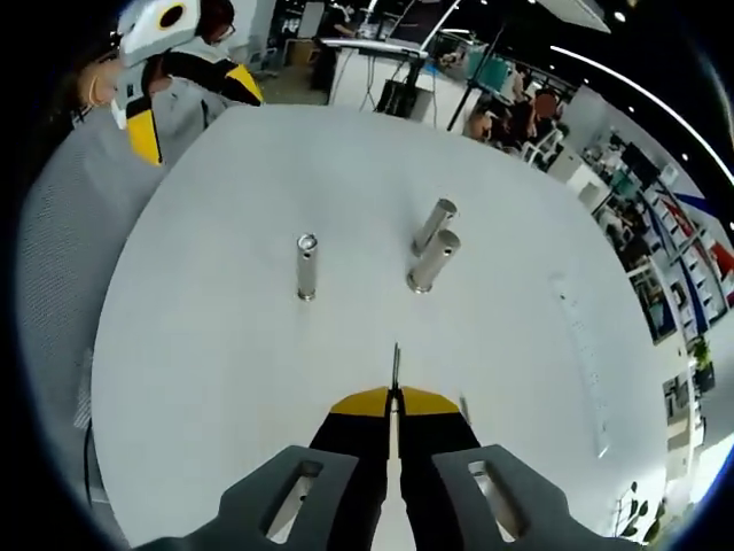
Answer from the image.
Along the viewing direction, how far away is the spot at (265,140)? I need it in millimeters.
That's 307 mm.
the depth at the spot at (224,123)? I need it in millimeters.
The camera is 318 mm from the spot at (224,123).
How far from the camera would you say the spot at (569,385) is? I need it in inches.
8.6 in or so.
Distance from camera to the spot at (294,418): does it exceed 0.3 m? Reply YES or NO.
NO
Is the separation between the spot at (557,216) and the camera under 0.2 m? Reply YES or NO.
NO
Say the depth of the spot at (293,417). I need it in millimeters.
Roughly 142 mm.
